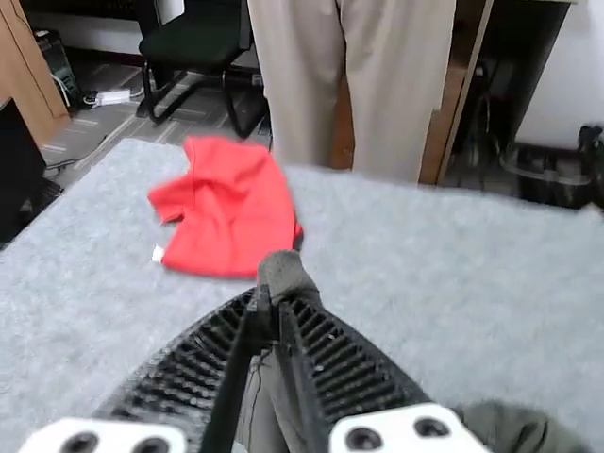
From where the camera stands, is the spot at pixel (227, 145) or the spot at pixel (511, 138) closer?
The spot at pixel (227, 145) is in front.
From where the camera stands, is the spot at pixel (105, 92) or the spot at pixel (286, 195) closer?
The spot at pixel (286, 195) is in front.
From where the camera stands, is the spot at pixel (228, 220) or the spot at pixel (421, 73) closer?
The spot at pixel (228, 220) is in front.
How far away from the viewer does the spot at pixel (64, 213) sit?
I'd say 660 mm.
